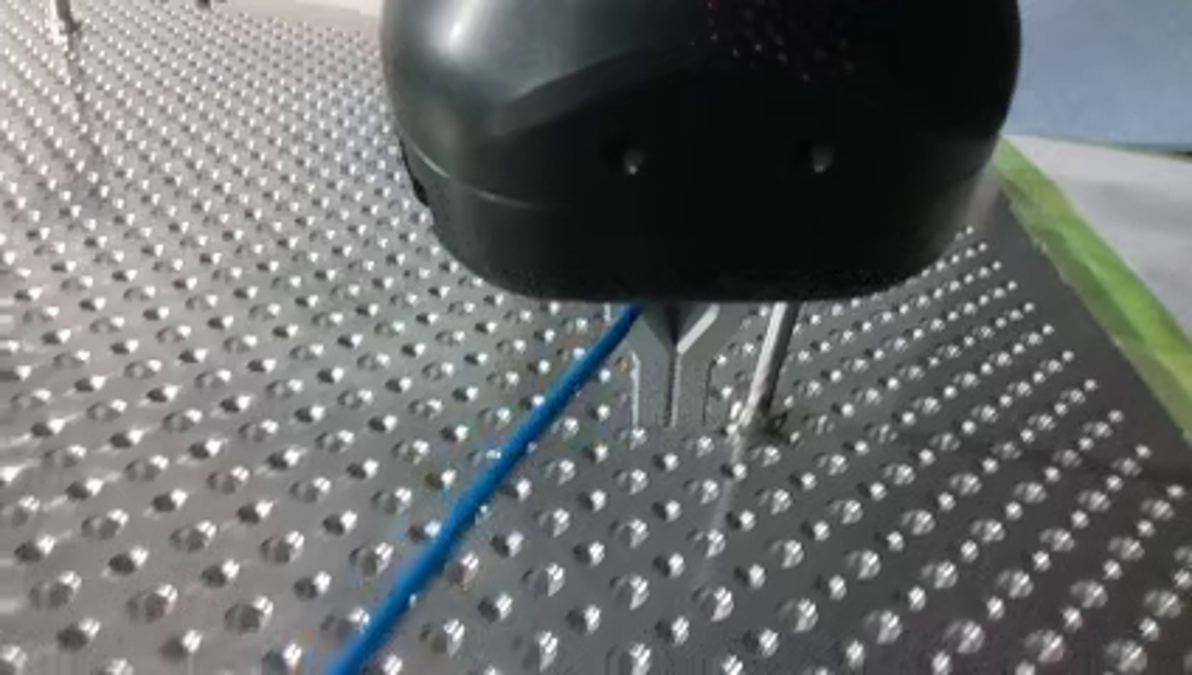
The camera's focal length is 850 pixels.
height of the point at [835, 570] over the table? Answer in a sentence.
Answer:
Its height is 0.0 centimeters.
